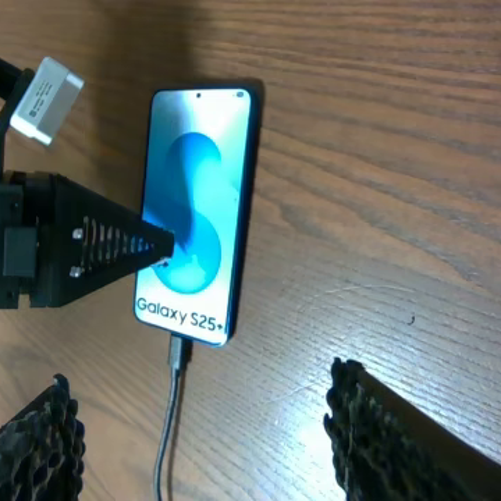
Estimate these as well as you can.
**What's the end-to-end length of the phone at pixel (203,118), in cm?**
15.7

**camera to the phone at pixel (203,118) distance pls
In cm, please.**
27.8

